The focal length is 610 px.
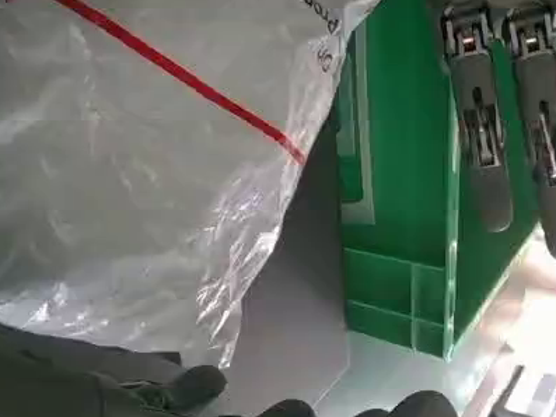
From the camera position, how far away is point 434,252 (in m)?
0.413

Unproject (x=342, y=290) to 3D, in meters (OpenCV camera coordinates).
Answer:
(0.051, 0.064, 0.469)

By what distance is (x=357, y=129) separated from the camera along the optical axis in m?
0.413

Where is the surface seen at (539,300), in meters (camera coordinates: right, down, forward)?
(1.396, 0.489, 3.147)

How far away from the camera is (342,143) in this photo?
42.1 centimetres

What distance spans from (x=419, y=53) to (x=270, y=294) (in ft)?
0.564

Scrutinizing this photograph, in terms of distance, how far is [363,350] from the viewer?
21.34 inches

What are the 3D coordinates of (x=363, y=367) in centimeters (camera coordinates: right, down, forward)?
(8.0, 14.9, 55.3)

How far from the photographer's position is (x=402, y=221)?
16.69 inches

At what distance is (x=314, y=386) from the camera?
0.466 m

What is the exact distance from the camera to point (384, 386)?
24.67 inches

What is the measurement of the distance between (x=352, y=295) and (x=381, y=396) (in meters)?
0.209

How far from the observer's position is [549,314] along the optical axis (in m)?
3.137

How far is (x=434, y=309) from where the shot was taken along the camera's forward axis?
1.414 feet
